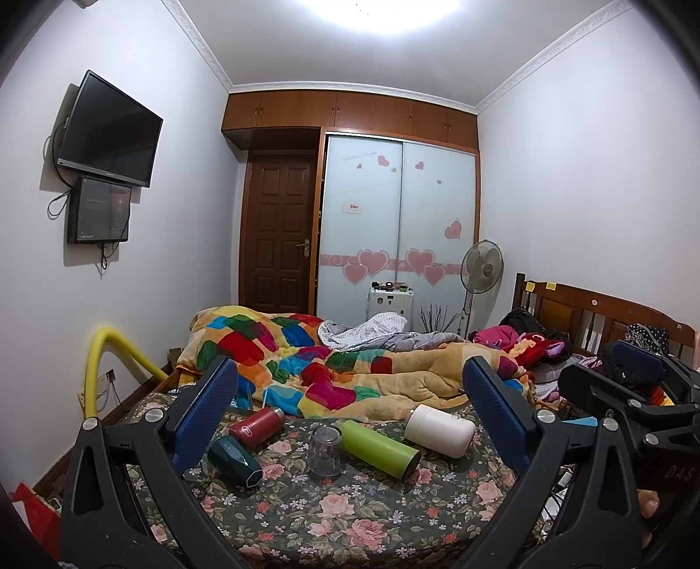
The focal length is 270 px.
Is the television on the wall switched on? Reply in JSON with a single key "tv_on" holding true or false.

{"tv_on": false}

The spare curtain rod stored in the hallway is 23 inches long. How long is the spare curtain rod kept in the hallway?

23 inches

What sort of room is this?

A lived-in bedroom

how far away is the plush patchwork blanket at (307, 354) from the camera in this shot

Around 1.05 m

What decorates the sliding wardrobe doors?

They have pink hearts of various sizes and a pink band running across them.

Let me know whether point (507, 212) is farther from the camera than 3 m. Answer yes or no.

No

Point (506, 233) or point (211, 275), farther from camera?

Point (211, 275)

